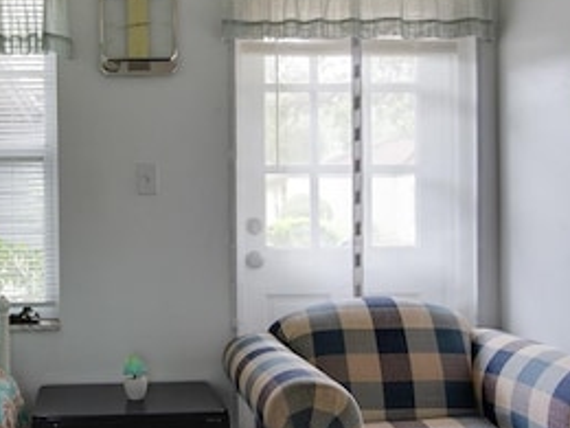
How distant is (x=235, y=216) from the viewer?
9.18 feet

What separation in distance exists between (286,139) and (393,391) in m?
0.95

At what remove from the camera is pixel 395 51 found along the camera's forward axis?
2.96 meters

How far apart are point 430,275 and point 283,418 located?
123 centimetres

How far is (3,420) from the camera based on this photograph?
2.24m

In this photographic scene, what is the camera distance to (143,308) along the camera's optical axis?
109 inches

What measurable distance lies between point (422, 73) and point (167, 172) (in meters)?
1.00

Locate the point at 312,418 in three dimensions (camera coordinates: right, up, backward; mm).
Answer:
(61, -497, -1932)

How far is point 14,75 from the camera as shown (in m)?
2.75

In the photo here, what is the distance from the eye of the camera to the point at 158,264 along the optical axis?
2.78 metres

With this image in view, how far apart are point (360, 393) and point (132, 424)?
742 millimetres

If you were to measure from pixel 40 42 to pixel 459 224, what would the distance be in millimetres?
1647

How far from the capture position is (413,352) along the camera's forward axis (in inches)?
104

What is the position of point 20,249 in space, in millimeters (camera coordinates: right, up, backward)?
(-967, -129, -2756)

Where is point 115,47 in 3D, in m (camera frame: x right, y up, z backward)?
(-0.61, 0.59, -2.74)

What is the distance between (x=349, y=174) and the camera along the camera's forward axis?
2.91 m

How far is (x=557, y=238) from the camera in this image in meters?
2.68

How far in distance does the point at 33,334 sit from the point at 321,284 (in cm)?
105
